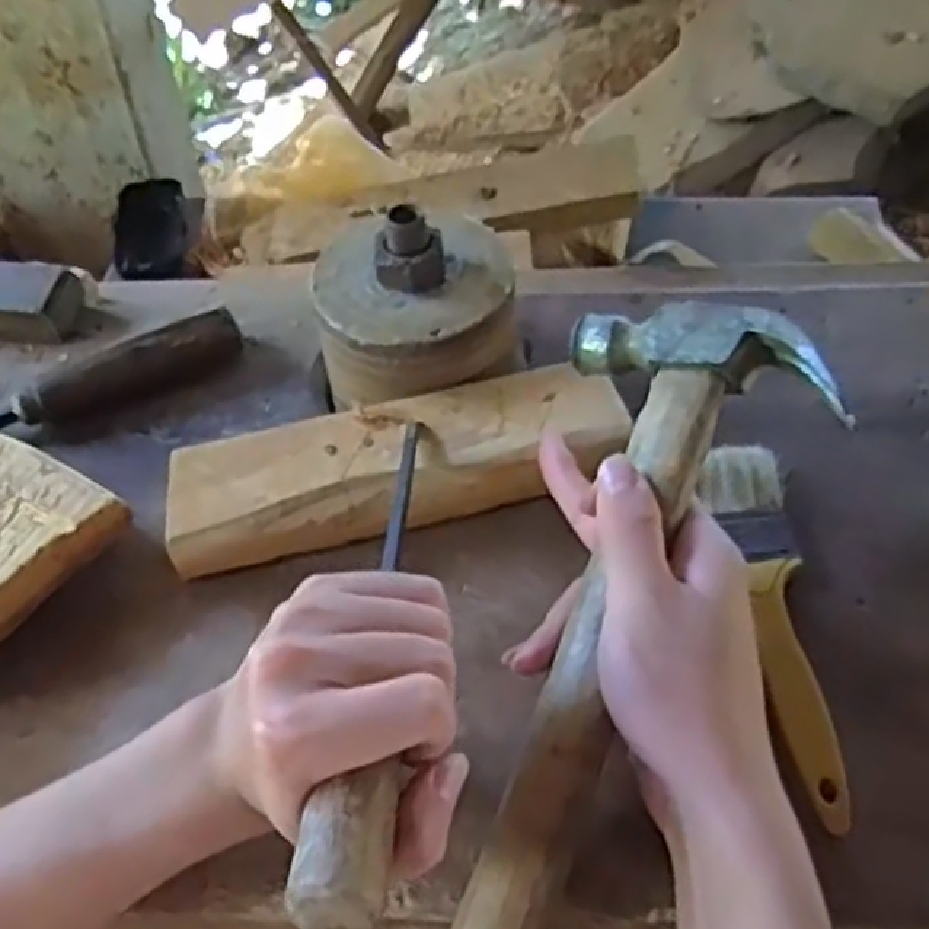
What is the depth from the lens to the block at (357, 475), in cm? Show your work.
Edges: (166, 519), (629, 413)
Physical size parallel to the image plane ≈ 22.7 cm
Size in the image = sqrt((629 - 166)^2 + (519 - 413)^2) = 475 px
Focal length ≈ 1000 px
Distance from the camera = focal length * physical size / size in the image = 1000 * 22.7 / 475 = 47.8 cm
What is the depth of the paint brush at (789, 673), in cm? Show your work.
Edges: (729, 446), (826, 831)
Physical size parallel to the image plane ≈ 17.0 cm
Size in the image = sqrt((826 - 729)^2 + (831 - 446)^2) = 397 px
Distance from the camera = focal length * physical size / size in the image = 1000 * 17.0 / 397 = 42.8 cm
